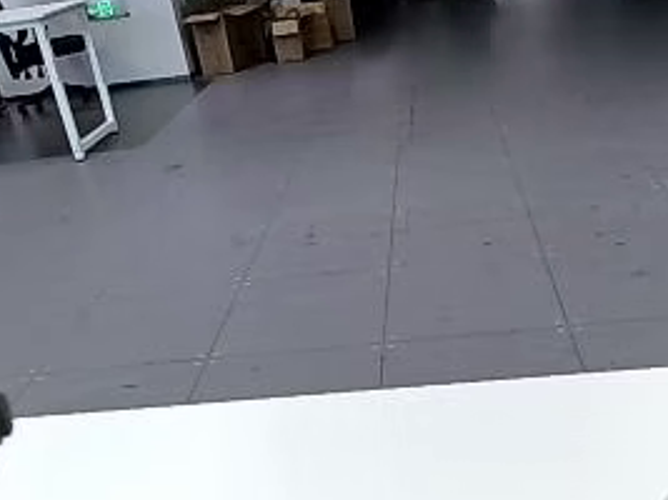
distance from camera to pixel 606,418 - 44 cm
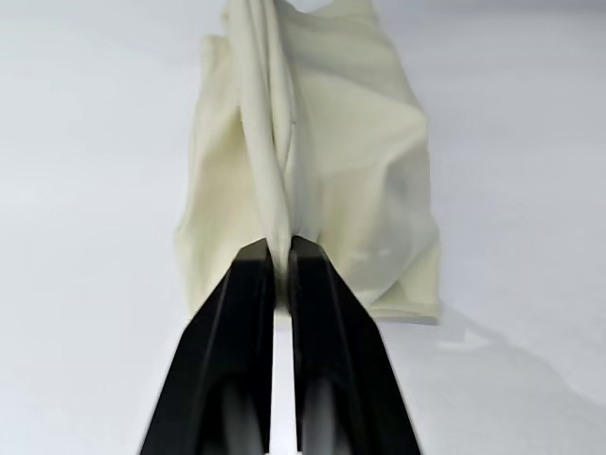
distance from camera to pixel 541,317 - 16 cm
